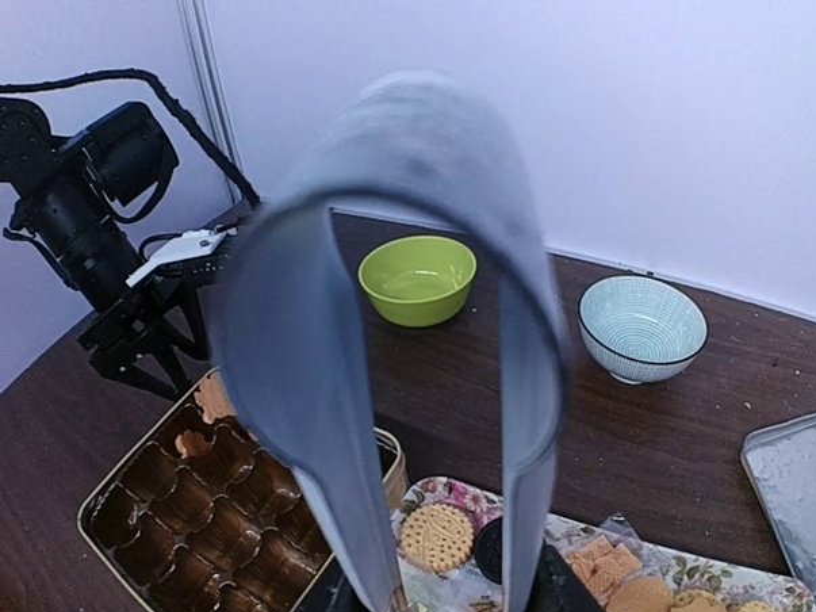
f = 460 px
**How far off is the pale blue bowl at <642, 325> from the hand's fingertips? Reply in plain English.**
The pale blue bowl at <642, 325> lies roughly 35.4 cm from the fingertips.

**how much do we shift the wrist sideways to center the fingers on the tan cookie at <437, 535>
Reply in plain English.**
Compared with the fingertips, the tan cookie at <437, 535> sits off to the side by 0.3 cm left.

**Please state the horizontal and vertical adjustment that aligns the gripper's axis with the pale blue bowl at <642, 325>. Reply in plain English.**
In gripper coordinates, pointing the fingers straight at the pale blue bowl at <642, 325> calls for a shift of 18.1 cm right and 7.3 cm down.

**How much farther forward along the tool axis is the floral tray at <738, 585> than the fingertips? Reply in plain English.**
Along where the gripper points, the separation between its tips and the floral tray is 6.6 cm.

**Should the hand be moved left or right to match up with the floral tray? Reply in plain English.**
To center on the floral tray, the arm must translate right.

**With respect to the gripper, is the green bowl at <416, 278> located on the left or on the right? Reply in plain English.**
The green bowl at <416, 278> lies to the gripper's left.

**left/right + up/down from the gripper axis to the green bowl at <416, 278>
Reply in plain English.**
In the gripper frame, pointing the fingers straight at the green bowl at <416, 278> calls for a shift of 2.8 cm left and 6.5 cm down.

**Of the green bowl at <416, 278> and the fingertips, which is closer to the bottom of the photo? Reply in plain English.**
The fingertips are nearer the bottom of the photo than the green bowl at <416, 278>.

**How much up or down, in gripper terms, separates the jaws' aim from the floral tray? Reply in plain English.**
Relative to where the jaws point in the wrist view, the floral tray is 14.7 cm down.

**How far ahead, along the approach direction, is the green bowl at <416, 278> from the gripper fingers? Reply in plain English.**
The gripper's remaining advance to be level with the green bowl at <416, 278> is 39.9 cm.

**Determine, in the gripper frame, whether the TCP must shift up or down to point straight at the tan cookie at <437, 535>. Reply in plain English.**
In the gripper's frame, pointing straight at the tan cookie at <437, 535> requires the gripper to move down.

